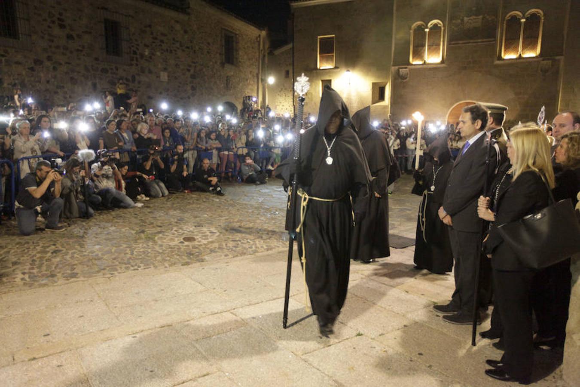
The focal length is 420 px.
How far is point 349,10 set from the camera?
24.7 m

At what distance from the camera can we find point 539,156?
9.43ft

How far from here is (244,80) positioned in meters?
27.9

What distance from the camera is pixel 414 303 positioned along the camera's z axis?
4.50 meters

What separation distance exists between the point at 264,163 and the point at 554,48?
16.7 m

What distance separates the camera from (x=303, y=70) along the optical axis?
2664 centimetres

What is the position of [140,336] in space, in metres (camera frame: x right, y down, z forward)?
(-1.29, 1.24, 3.61)

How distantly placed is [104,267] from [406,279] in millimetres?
3966

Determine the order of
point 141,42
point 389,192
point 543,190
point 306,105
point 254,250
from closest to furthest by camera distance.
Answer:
1. point 543,190
2. point 254,250
3. point 389,192
4. point 141,42
5. point 306,105

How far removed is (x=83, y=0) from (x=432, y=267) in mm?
17001

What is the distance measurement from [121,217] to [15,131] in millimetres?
2926

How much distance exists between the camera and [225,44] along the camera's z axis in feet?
85.5

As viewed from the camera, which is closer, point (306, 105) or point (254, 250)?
point (254, 250)

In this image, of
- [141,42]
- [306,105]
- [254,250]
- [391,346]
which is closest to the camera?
[391,346]

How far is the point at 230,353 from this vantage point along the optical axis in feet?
11.0

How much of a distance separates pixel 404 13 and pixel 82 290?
23460 mm

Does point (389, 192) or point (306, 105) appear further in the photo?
point (306, 105)

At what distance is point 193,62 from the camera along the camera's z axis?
22.6 meters

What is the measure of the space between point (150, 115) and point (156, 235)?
243 inches

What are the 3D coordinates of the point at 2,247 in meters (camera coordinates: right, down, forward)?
(-4.33, 0.81, 6.30)

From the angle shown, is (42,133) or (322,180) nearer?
(322,180)

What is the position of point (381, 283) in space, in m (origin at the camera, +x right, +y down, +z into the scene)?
(1.12, 1.10, 5.11)

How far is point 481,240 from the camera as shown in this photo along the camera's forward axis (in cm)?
380
